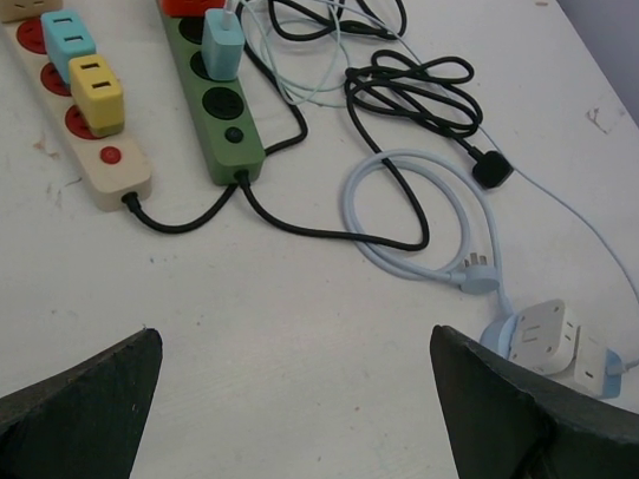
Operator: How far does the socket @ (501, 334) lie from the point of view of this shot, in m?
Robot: It's about 0.426 m away.
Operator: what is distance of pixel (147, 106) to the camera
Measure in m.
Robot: 0.423 m, roughly.
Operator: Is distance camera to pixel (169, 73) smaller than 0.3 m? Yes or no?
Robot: no
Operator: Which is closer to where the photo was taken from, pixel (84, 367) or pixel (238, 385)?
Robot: It looks like pixel (84, 367) is nearer.
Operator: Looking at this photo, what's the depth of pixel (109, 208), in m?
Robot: Depth: 0.365 m.
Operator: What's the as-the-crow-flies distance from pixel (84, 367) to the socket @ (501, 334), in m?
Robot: 0.395 m
